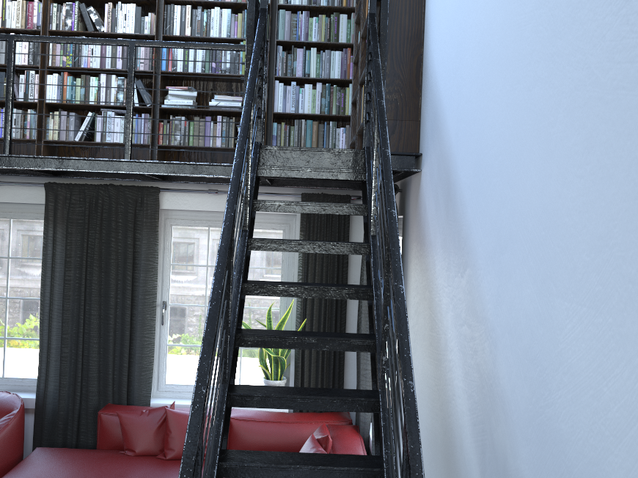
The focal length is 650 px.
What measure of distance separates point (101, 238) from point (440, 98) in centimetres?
338

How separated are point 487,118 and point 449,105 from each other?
60 centimetres

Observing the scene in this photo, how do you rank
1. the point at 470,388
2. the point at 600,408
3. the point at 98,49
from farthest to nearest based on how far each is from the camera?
the point at 98,49
the point at 470,388
the point at 600,408

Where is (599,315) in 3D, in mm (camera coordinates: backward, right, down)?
(-1287, 549, 150)

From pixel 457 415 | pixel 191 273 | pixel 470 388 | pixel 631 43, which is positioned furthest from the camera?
pixel 191 273

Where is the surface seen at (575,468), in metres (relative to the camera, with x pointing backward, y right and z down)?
(-1.38, 0.53, 0.48)

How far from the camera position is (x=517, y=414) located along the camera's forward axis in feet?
5.74

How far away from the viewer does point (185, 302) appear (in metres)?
5.55

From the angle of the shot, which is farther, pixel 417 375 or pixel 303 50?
pixel 303 50

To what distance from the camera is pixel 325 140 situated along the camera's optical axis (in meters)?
5.13

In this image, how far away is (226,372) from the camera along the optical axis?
7.41ft

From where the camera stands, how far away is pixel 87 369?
5316mm

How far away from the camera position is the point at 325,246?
2.83 meters

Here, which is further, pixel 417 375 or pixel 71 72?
pixel 71 72

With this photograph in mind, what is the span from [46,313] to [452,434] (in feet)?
12.9

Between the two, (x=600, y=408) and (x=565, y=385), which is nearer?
(x=600, y=408)

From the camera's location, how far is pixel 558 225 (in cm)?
151

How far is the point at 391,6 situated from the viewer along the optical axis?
338 centimetres

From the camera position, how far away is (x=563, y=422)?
56.9 inches

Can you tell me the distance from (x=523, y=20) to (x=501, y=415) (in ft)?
3.66

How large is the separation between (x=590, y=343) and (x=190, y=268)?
4.53m

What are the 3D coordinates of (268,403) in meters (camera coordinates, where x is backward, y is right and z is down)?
(-2.30, -0.18, 0.58)

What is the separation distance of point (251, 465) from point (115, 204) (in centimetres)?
361
